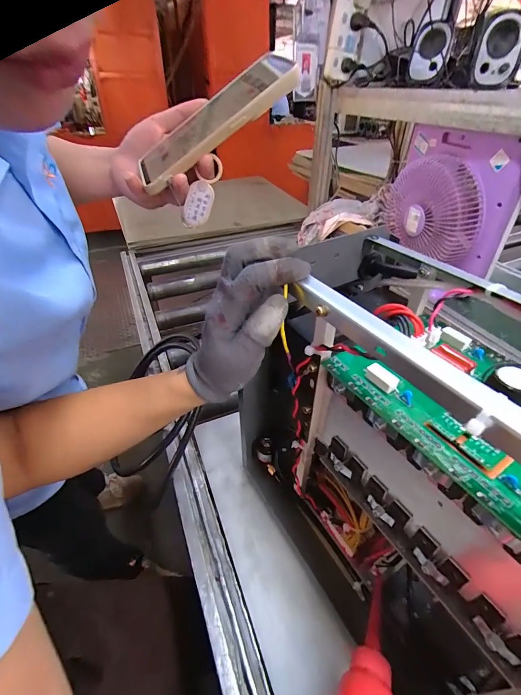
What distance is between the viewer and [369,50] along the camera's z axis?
0.963 meters

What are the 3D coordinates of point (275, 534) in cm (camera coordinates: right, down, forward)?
(1.8, 22.0, 37.8)

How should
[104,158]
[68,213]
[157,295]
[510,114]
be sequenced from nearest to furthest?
[68,213]
[104,158]
[510,114]
[157,295]

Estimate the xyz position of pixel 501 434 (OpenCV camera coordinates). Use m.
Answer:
(0.110, 0.040, 0.147)

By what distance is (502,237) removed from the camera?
2.226ft

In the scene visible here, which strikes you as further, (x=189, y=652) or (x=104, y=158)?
(x=189, y=652)

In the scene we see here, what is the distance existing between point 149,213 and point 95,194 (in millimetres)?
666

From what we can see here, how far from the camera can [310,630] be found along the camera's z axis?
31.2 cm

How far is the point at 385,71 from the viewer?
2.920ft

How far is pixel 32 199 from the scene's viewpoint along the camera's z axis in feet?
0.789

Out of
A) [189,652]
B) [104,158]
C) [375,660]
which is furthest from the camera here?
[189,652]

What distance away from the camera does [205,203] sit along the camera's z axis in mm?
294

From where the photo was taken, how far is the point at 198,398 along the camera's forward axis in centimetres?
29.8

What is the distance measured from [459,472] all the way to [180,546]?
1.608m

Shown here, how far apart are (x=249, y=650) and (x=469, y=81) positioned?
105.5 cm

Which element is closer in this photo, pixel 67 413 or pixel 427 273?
pixel 427 273

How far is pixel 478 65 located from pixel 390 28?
462 millimetres

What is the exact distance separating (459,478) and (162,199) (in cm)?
31.5

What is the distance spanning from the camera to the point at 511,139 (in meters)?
0.586

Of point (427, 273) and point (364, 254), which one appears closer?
point (427, 273)

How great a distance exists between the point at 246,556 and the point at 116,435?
20.5 cm

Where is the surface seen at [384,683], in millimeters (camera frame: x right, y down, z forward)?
(92, 248, 236)

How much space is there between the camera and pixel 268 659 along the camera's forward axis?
301 millimetres
